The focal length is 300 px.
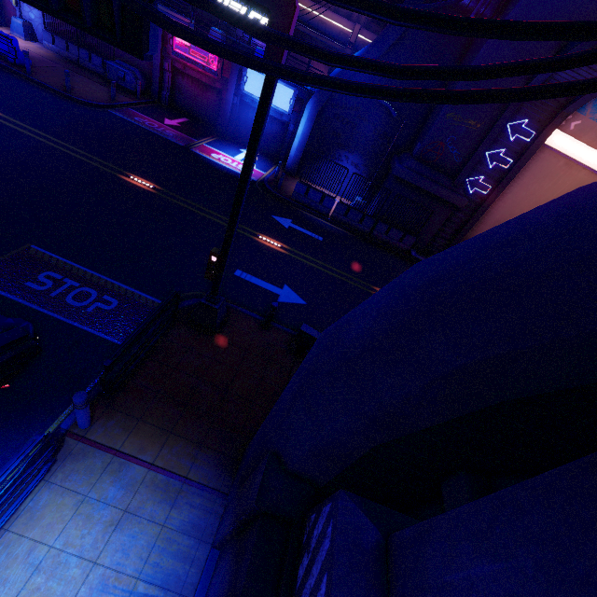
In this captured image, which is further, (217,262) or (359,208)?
(359,208)

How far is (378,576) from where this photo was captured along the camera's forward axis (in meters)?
2.33

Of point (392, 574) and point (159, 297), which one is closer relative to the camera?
point (392, 574)

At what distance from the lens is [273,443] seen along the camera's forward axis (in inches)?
162

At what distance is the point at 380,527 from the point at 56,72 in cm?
2724

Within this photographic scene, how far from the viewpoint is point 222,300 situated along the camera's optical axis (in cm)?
848

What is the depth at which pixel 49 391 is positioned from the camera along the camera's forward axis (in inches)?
245

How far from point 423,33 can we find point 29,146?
19.3m

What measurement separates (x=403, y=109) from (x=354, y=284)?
462 inches

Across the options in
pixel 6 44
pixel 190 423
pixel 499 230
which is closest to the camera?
pixel 499 230

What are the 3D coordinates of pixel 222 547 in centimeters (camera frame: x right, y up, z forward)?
(-128, -418, 502)

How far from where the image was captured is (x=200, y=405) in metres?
6.96

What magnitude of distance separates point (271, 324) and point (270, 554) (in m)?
6.67

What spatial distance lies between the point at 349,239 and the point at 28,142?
1515cm

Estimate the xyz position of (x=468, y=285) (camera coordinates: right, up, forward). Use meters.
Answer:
(1.38, 0.10, 2.42)

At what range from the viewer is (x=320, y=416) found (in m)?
3.21

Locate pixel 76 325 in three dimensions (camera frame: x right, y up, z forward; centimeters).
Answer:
(-554, -66, 746)

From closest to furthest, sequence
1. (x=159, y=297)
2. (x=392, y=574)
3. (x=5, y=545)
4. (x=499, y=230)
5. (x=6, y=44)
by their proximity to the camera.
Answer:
(x=392, y=574) → (x=499, y=230) → (x=5, y=545) → (x=159, y=297) → (x=6, y=44)

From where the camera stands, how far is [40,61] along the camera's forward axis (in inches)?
736

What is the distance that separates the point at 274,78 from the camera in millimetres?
5008

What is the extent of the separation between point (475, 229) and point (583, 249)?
19.1 m

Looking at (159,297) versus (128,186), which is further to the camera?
(128,186)

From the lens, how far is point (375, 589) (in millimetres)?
2273
